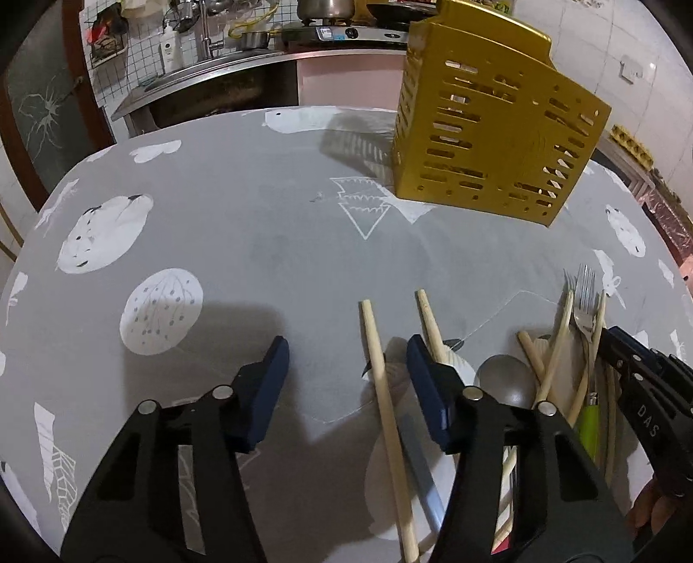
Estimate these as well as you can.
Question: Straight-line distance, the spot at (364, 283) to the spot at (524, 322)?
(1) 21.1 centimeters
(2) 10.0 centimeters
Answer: (2)

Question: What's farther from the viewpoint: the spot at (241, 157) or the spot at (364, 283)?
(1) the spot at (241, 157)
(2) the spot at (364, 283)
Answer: (1)

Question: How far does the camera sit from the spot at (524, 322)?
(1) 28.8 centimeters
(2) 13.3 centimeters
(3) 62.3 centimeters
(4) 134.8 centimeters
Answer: (2)

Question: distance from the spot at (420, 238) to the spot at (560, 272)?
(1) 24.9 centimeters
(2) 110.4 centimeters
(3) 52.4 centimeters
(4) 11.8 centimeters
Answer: (4)

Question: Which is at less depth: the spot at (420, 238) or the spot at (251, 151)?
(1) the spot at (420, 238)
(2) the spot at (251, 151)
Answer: (1)

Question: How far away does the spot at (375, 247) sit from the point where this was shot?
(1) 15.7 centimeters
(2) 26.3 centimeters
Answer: (1)

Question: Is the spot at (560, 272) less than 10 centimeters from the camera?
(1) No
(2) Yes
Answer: (1)

